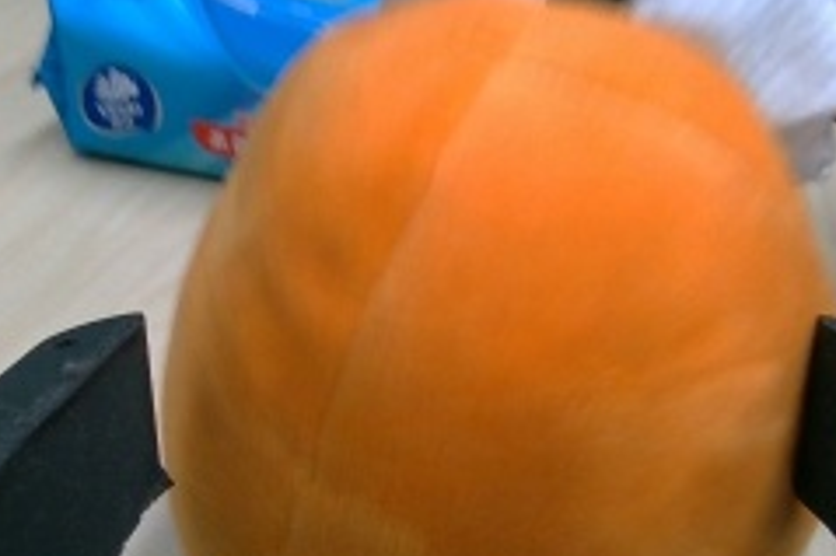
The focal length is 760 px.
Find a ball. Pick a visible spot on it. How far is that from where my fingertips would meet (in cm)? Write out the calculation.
Where the fingertips would meet: pixel (470, 351), depth ≈ 11.4 cm
Ball: pixel (498, 354), depth ≈ 7.4 cm
Ahead = object depth − fingertip depth = 7.4 − 11.4 = -4.0 cm
Right of the fingertips ≈ -0.1 cm
Down from the fingertips ≈ -0.2 cm
Total distance = √(ahead² + right² + down²) = √((-4.0)² + (-0.1)² + (-0.2)²) = 4.0 cm
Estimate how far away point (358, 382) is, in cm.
7.6
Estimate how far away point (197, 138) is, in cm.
29.3
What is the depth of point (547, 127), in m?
0.076
